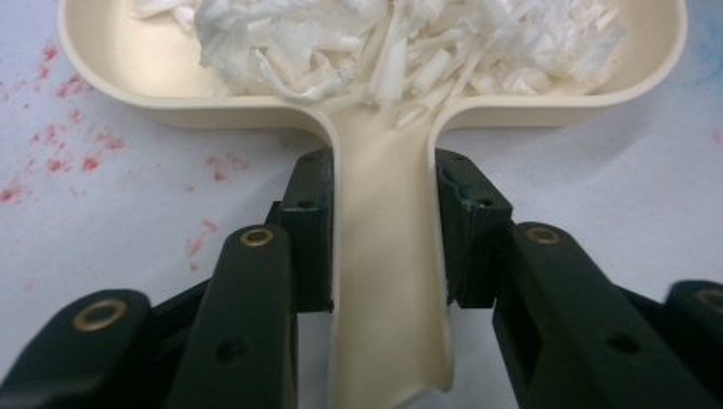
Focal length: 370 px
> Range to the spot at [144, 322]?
roughly 0.056 m
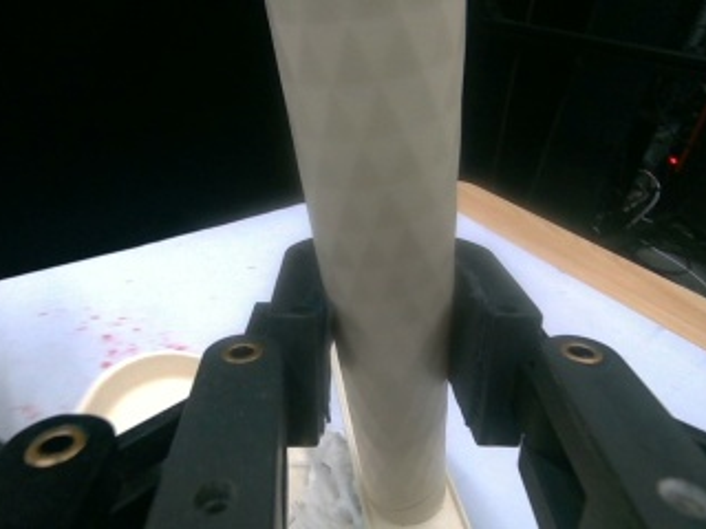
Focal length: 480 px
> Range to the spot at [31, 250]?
roughly 0.495 m
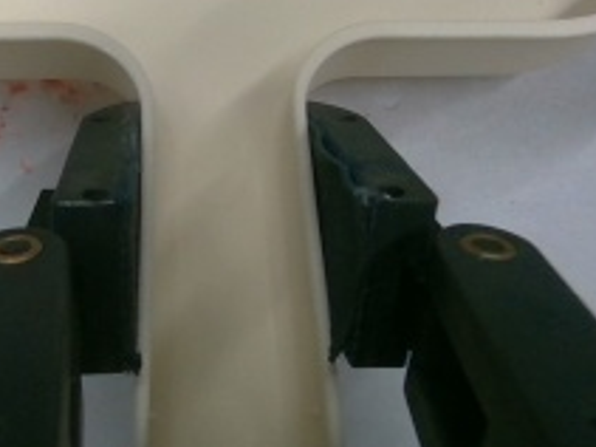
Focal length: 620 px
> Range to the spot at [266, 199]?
roughly 0.104 m
